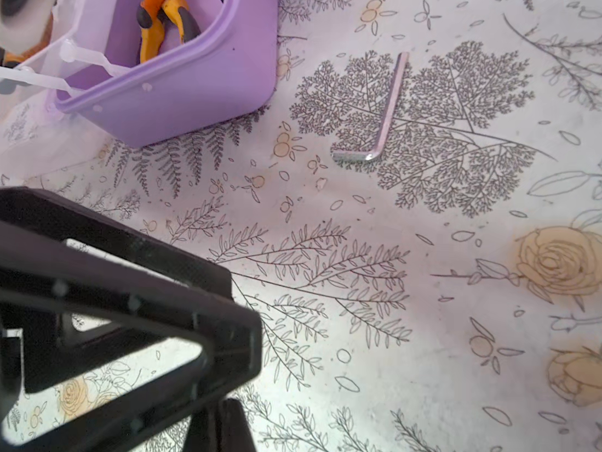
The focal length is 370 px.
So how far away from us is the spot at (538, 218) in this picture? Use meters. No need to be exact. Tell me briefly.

Around 0.18 m.

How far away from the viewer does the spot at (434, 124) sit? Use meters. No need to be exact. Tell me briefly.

Looks like 0.21 m.

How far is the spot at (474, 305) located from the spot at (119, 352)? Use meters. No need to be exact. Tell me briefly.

Looks like 0.15 m.

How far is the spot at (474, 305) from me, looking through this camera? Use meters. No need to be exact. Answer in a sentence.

That's 0.18 m.

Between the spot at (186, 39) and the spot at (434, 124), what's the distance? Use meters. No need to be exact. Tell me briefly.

Close to 0.19 m.

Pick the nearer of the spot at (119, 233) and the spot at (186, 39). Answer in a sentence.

The spot at (119, 233) sits closer.

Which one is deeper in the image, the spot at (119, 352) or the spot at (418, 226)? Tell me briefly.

The spot at (418, 226), by depth.

